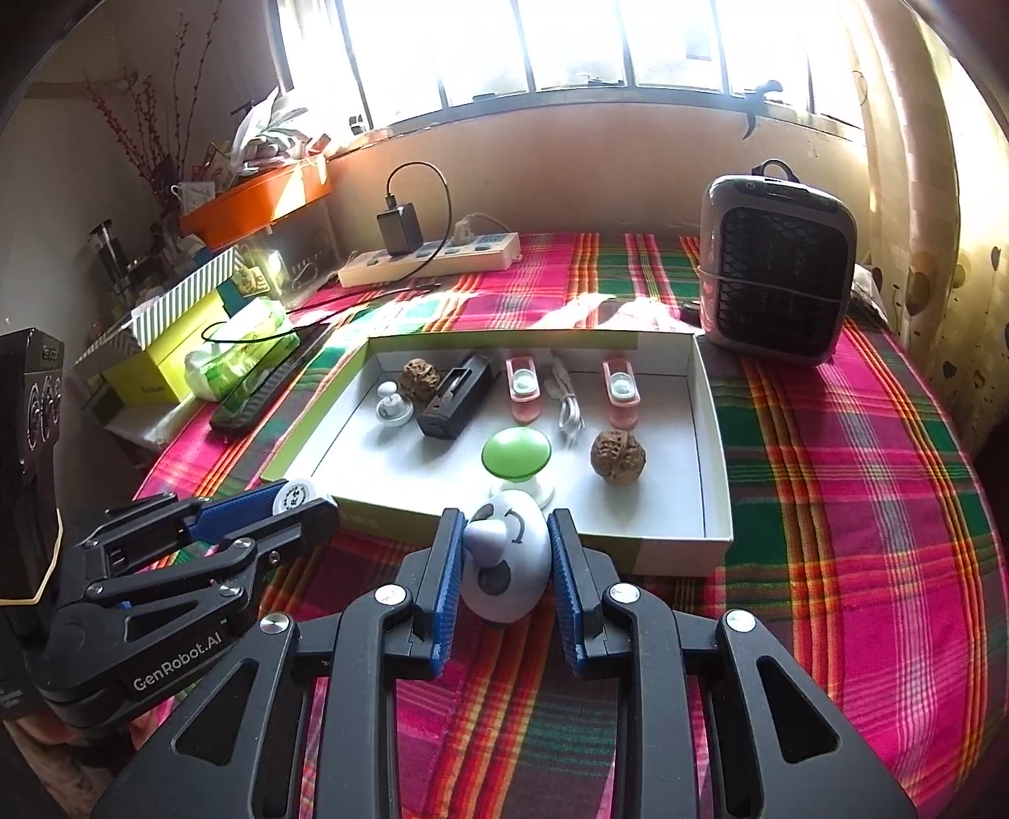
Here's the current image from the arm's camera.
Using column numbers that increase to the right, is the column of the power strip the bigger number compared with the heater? no
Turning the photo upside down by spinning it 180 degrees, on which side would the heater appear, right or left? left
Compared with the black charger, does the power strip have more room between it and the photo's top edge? no
